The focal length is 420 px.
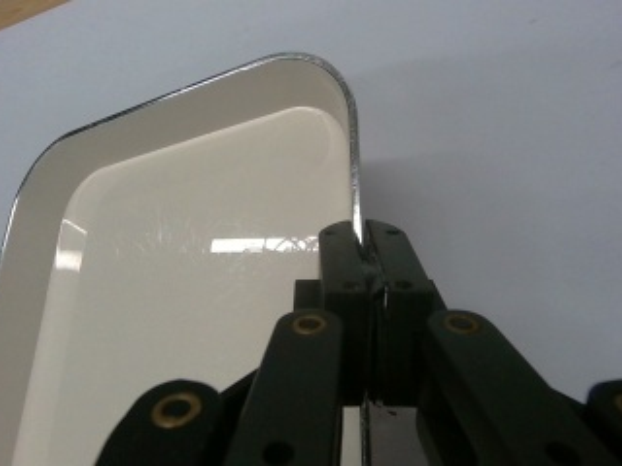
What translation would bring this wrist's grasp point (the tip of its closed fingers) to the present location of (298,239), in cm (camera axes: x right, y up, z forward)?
(-1.6, 0.4, 4.9)

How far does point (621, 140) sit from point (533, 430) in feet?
0.396

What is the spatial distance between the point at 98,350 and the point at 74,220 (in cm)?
7.4

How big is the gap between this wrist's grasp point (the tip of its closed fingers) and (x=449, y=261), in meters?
0.046

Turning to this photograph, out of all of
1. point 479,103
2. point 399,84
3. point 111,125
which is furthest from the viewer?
point 111,125

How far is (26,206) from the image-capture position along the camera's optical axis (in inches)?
8.43

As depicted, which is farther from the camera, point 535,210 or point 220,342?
point 220,342

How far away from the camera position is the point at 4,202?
29.0 cm

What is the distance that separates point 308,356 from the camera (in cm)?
6.5

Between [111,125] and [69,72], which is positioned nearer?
[111,125]

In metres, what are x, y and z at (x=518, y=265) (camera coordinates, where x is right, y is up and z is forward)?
(0.065, -0.010, 0.132)

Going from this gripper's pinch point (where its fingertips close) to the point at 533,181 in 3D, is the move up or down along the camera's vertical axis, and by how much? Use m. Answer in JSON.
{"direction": "up", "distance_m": 0.024}

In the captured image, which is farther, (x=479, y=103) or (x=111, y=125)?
(x=111, y=125)

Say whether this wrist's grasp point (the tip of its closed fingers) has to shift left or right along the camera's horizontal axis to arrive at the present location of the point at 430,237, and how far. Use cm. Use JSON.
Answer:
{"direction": "right", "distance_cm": 3.0}

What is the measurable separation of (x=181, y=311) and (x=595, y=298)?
0.147 metres

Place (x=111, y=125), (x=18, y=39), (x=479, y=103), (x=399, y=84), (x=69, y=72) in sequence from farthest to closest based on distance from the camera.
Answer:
(x=18, y=39) > (x=69, y=72) > (x=111, y=125) > (x=399, y=84) > (x=479, y=103)

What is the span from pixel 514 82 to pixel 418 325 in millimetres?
119

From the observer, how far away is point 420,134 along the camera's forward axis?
164 millimetres

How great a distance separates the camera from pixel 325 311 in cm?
7.6

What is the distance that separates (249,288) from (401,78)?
0.107 meters

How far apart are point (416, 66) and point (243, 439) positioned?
0.542ft

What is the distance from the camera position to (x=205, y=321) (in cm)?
16.8

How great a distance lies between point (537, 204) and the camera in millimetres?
135

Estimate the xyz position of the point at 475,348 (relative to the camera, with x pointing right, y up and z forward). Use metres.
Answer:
(0.025, -0.018, 0.064)

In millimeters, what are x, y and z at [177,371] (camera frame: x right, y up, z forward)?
(-52, -54, 166)

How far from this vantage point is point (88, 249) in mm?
214

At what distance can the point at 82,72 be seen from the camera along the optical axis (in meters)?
0.300
